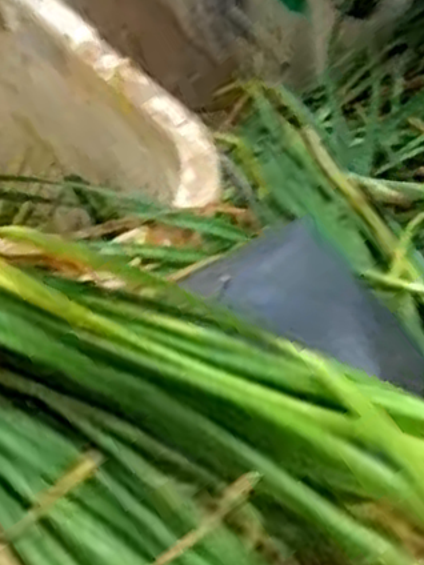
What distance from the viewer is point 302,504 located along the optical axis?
351mm

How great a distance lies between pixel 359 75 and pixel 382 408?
0.47 m

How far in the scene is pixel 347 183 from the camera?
2.181ft

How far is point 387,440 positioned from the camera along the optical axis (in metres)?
0.35

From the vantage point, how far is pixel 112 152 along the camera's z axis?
2.533 feet

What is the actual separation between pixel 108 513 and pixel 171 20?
802 mm

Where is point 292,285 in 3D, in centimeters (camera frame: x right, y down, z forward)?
(3.8, 0.1, 43.5)

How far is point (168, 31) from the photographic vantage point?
1.05 metres

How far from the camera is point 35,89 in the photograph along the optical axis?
791 millimetres

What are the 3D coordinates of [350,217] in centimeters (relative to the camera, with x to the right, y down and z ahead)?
(9.9, -4.6, 66.1)

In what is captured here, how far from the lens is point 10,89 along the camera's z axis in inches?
31.96

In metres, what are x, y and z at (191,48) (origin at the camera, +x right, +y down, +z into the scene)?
(-0.023, -0.263, 1.030)

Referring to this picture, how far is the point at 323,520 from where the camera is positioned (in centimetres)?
35.0

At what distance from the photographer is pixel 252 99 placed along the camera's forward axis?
2.682 feet
